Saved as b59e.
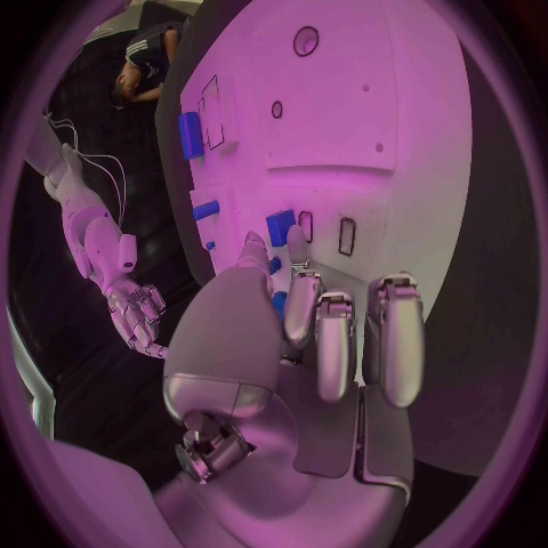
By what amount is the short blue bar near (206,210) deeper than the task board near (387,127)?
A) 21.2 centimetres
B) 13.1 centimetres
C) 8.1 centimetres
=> B) 13.1 centimetres
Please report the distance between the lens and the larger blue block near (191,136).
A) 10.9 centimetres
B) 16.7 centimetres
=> B) 16.7 centimetres
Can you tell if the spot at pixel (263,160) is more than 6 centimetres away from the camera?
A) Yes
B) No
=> A) Yes
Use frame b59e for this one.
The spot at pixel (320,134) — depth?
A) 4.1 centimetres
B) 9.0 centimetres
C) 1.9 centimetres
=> B) 9.0 centimetres
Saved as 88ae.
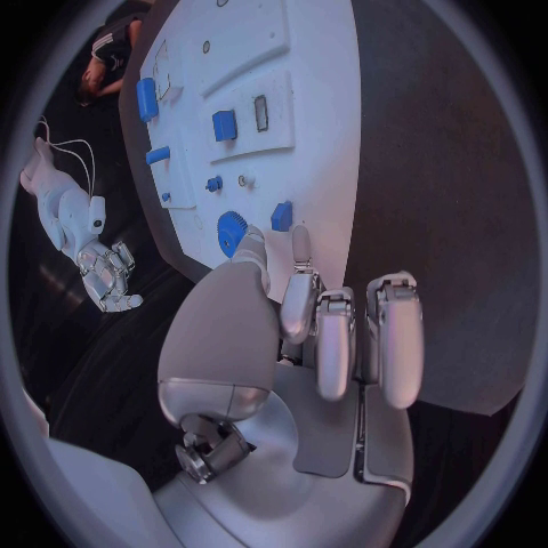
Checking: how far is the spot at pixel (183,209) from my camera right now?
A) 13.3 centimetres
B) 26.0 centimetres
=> B) 26.0 centimetres
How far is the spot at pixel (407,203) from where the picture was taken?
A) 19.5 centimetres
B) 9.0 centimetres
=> B) 9.0 centimetres
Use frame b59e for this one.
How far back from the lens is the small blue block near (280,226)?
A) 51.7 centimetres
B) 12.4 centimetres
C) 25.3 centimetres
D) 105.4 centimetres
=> B) 12.4 centimetres
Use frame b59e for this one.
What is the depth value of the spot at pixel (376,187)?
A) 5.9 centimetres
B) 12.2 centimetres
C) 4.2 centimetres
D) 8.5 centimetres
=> D) 8.5 centimetres
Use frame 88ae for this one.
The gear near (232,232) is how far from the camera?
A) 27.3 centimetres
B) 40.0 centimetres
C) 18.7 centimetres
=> C) 18.7 centimetres
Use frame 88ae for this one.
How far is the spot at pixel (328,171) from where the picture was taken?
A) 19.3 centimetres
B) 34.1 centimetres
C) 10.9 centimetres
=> C) 10.9 centimetres
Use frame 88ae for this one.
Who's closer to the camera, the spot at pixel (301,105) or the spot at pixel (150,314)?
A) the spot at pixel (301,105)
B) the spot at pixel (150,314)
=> A) the spot at pixel (301,105)
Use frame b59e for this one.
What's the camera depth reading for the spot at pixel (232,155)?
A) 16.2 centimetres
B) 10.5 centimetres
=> A) 16.2 centimetres
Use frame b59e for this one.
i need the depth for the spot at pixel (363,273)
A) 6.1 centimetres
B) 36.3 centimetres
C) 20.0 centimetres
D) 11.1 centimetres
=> D) 11.1 centimetres
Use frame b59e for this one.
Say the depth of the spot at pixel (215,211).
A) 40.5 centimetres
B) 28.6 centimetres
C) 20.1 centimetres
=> C) 20.1 centimetres
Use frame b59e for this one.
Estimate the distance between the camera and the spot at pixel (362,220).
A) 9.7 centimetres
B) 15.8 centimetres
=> A) 9.7 centimetres
